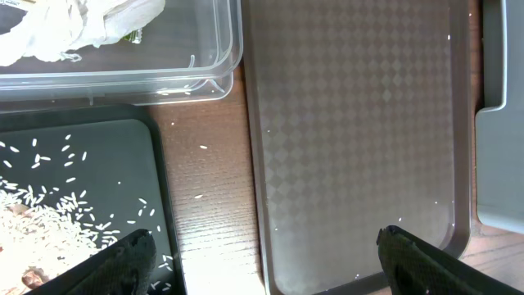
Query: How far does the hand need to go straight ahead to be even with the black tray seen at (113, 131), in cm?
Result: about 14 cm
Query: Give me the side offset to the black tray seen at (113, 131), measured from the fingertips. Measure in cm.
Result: 13 cm left
